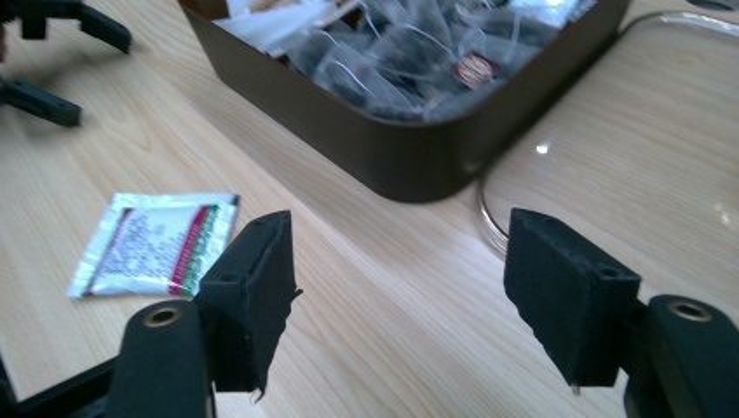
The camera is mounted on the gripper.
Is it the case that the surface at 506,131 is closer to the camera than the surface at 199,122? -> Yes
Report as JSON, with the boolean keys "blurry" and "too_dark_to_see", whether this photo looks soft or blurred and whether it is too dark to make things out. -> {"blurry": true, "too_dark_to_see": false}
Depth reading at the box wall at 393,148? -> 18.4 cm
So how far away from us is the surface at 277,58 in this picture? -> 23.0 cm
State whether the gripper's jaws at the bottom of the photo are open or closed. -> The gripper's jaws are open.
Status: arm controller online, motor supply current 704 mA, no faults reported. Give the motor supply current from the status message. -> The motor supply current is 704 mA.
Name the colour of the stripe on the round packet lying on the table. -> The packet is rectangular; its stripe is dark red.
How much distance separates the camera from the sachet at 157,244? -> 21.9 cm
